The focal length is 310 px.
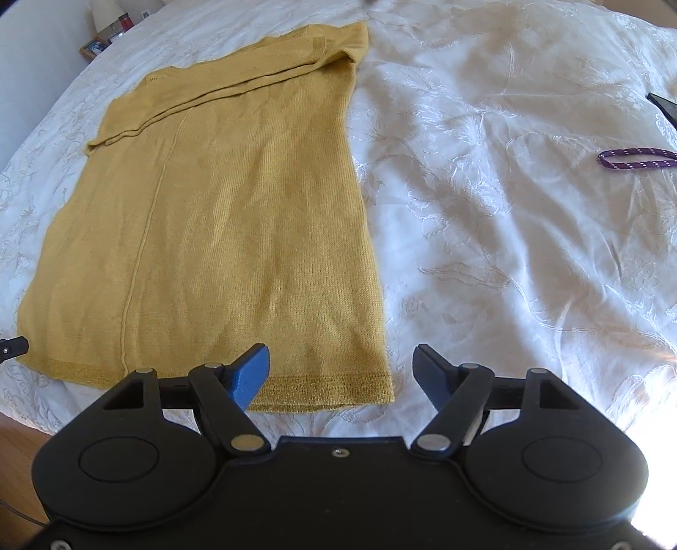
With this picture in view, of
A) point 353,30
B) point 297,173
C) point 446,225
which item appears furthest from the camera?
point 353,30

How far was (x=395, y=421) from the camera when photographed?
15.6 cm

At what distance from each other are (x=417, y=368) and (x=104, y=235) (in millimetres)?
303

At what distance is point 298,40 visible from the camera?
0.34 m

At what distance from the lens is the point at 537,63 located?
228 mm

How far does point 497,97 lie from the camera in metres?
0.24

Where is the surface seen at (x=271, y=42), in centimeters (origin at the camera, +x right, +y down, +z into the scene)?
(-10.7, -35.4, 36.7)

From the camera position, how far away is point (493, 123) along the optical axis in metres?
0.22

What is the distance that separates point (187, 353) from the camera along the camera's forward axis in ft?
0.61

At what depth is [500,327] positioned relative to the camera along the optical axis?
0.519 ft

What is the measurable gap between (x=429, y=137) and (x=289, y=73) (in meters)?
0.20

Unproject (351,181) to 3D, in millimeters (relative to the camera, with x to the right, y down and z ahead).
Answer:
(6, -65, 206)

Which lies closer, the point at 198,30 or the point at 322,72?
the point at 322,72

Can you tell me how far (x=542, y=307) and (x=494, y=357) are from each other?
0.04 meters

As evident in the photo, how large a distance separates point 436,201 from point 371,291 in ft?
0.25

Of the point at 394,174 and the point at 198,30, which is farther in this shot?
the point at 198,30

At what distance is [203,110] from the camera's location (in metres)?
0.30

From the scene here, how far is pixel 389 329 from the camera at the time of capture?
17.6 cm

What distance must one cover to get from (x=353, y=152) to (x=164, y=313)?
18.2cm

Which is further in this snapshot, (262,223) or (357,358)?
(262,223)

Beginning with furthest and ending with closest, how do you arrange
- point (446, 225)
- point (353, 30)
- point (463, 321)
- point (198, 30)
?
point (198, 30) > point (353, 30) > point (446, 225) > point (463, 321)

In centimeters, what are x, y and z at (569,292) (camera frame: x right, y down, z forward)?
(13.6, 0.9, 15.2)

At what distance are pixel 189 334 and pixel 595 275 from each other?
0.26 meters
